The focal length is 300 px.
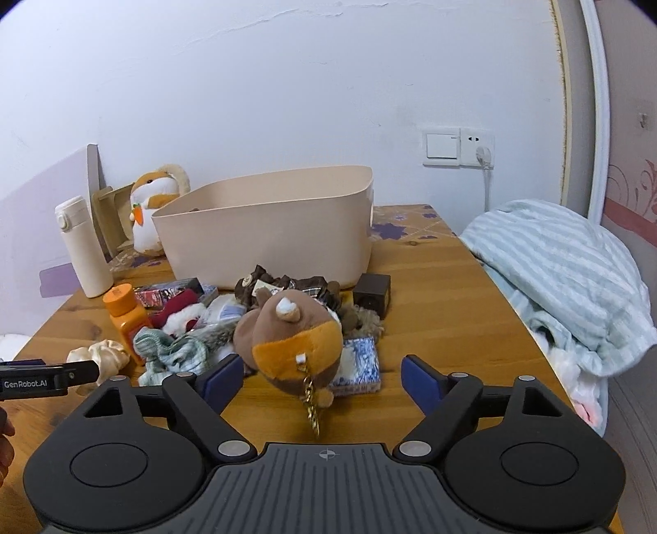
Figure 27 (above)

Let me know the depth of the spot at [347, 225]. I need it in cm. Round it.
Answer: 30 centimetres
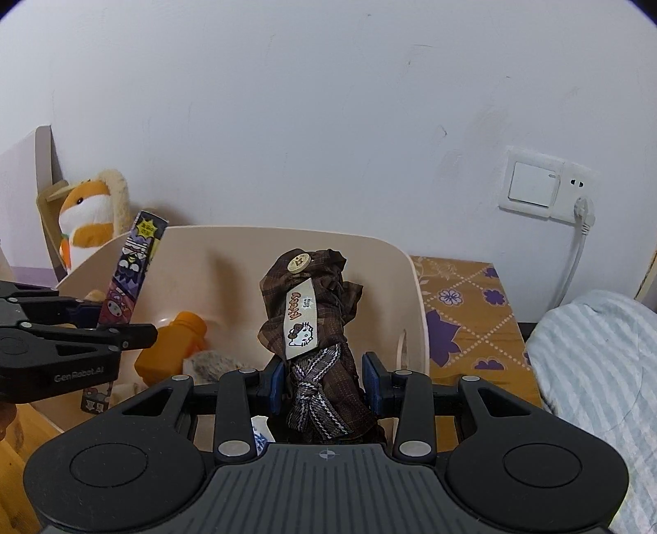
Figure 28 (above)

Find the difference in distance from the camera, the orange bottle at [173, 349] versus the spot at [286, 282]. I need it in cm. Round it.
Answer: 9 centimetres
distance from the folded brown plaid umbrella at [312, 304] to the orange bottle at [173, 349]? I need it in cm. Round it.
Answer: 17 centimetres
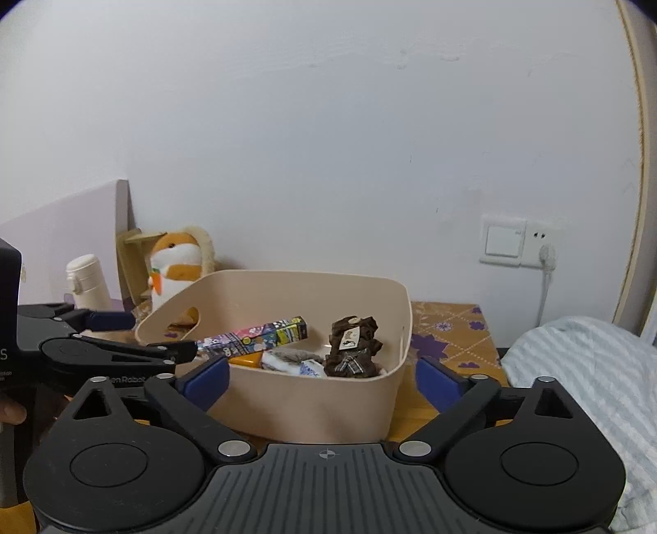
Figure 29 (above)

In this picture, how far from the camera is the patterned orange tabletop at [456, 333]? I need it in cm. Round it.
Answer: 48 centimetres
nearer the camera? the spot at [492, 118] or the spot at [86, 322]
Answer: The spot at [86, 322]
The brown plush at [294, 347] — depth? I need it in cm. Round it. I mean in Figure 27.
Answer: 15 centimetres
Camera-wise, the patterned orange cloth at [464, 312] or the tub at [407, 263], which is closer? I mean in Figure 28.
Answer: The tub
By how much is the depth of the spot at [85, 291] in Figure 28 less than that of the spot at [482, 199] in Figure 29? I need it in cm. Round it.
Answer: 25 centimetres
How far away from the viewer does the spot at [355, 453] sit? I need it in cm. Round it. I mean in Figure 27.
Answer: 6 centimetres
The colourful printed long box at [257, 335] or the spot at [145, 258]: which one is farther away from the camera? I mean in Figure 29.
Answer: The spot at [145, 258]
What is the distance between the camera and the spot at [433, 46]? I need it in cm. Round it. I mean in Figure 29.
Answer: 38 centimetres
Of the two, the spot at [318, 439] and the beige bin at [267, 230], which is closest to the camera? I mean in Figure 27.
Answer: The spot at [318, 439]
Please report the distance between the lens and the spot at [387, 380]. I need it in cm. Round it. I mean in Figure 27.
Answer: 24 centimetres
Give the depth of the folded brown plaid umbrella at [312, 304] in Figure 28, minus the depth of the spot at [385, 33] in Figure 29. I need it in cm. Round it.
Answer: -25 centimetres
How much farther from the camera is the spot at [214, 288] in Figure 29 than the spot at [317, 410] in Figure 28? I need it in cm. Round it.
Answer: 34 centimetres
